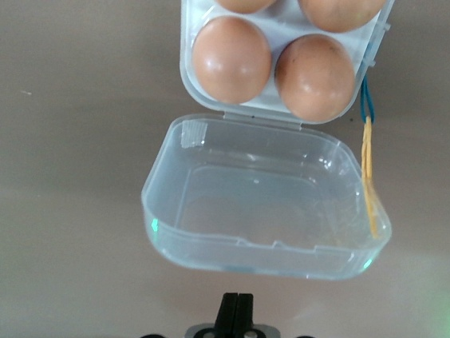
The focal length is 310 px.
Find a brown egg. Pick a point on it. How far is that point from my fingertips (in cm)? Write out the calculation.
Where the fingertips would meet: at (238, 312), depth ≈ 16.4 cm
Brown egg: at (231, 55), depth ≈ 14.5 cm
Forward = object depth - fingertip depth = 14.5 - 16.4 = -1.9 cm
Right of the fingertips ≈ -0.2 cm
Down from the fingertips ≈ -12.8 cm
Straight-line distance = sqrt(forward^2 + right^2 + down^2) = sqrt((-1.9)^2 + (-0.2)^2 + (-12.8)^2) = 12.9 cm
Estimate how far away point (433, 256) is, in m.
0.346
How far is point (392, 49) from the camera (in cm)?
19.4
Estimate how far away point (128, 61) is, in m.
0.194
